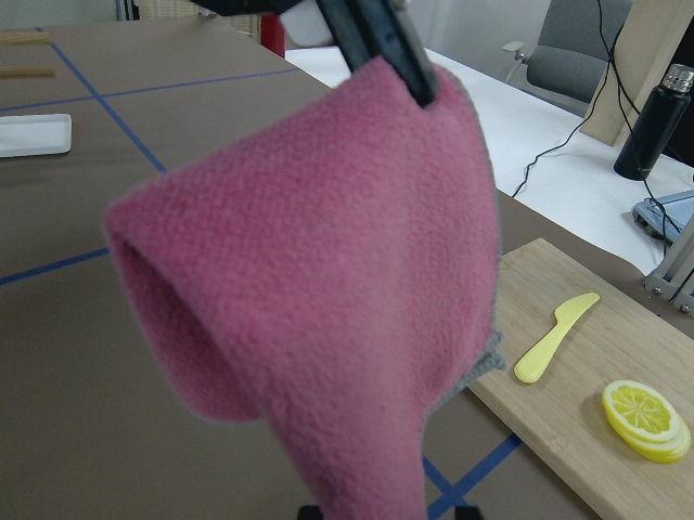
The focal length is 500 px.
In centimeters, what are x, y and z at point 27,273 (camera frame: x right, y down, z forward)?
(-31.7, 1.5, 49.5)

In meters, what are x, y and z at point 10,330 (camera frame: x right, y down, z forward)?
(-0.296, 0.064, 0.438)

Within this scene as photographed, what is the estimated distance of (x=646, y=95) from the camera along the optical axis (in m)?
1.121

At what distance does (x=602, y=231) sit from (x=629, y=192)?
7.87 inches

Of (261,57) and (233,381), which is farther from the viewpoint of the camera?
(261,57)

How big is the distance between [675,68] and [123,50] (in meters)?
1.086

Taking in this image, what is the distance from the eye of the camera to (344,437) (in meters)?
0.113

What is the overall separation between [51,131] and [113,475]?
1.829 ft

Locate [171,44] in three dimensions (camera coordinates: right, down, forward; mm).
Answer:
(-375, -454, 1065)

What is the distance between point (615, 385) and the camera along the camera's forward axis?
1.398 feet

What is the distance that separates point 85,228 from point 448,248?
527 millimetres

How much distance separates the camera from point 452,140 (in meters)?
0.141

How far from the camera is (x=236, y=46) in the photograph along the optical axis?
1108 mm

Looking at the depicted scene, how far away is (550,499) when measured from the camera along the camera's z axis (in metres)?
0.376

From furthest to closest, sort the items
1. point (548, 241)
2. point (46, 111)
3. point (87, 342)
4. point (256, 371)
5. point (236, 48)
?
point (236, 48) → point (46, 111) → point (548, 241) → point (87, 342) → point (256, 371)

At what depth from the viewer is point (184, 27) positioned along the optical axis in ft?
3.833

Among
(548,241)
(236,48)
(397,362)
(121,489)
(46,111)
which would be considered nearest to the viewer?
(397,362)

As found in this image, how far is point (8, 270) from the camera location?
19.51 inches

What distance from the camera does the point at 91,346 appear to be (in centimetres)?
43.6

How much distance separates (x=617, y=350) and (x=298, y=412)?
1.534ft

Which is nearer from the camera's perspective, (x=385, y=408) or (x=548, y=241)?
(x=385, y=408)

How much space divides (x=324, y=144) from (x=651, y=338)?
1.662 feet

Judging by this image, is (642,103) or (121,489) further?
(642,103)
